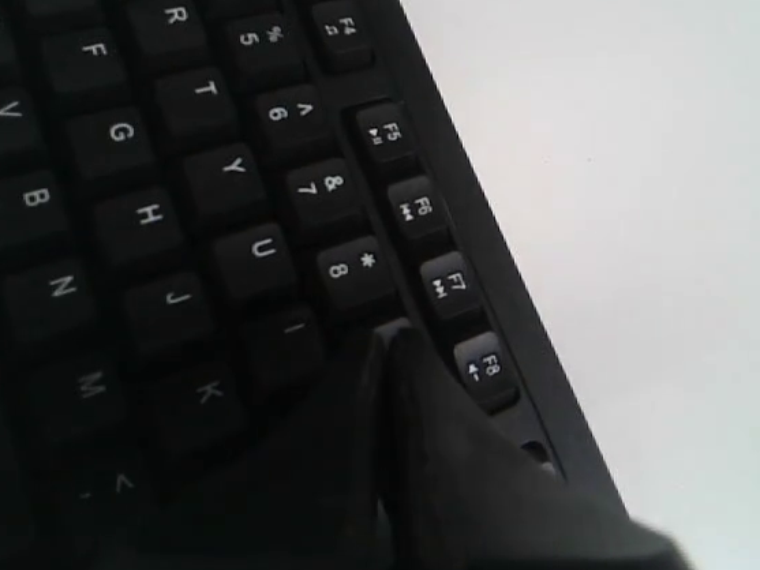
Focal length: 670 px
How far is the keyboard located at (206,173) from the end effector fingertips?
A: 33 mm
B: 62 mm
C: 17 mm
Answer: B
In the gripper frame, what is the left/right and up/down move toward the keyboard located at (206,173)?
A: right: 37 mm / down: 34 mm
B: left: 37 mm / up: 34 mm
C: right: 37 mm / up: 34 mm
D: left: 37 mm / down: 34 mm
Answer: B
